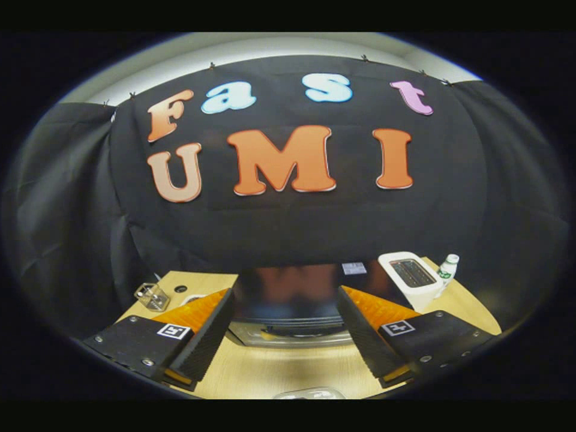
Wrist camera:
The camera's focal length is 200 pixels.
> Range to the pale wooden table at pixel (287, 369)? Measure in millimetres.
303
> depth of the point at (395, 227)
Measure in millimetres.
769
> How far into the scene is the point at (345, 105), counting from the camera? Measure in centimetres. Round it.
63
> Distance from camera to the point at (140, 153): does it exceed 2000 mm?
No.
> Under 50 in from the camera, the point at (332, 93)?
Yes.
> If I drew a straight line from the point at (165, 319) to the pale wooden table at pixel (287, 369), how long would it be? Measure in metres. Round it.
0.39
